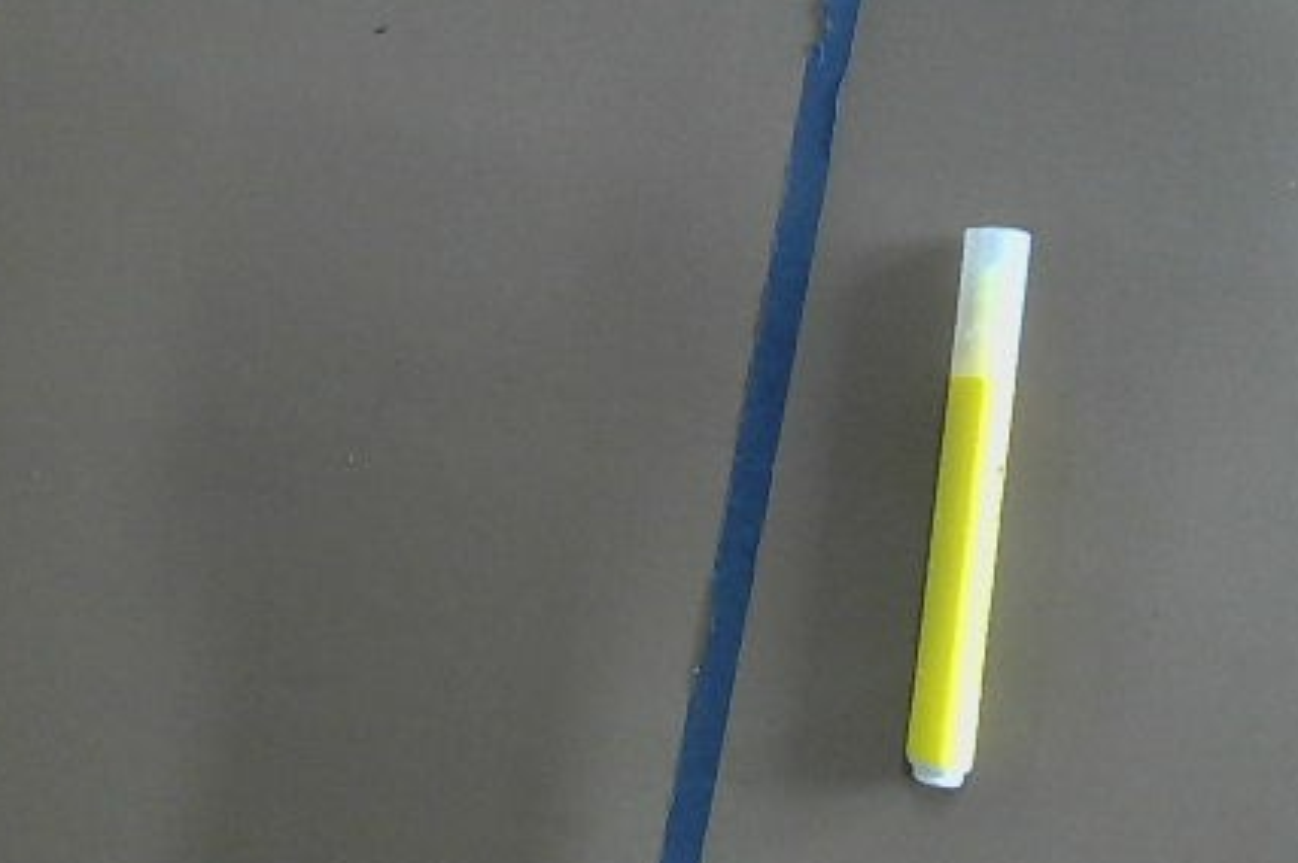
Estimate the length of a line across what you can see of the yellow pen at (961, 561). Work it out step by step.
Actual size: about 13.1 cm
Edge pixels: (936, 786), (998, 230)
Apparent size = sqrt((998 - 936)^2 + (786 - 230)^2) = 559 px
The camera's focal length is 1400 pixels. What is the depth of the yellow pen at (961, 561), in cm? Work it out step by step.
Depth = focal length * actual size / apparent size = 1400 * 13.1 / 559 = 32.8 cm
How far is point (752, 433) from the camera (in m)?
0.343
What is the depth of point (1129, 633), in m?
0.341
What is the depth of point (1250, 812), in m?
0.340
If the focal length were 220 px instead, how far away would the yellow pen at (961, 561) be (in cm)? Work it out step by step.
Depth = focal length * actual size / apparent size = 220 * 13.1 / 559 = 5.2 cm
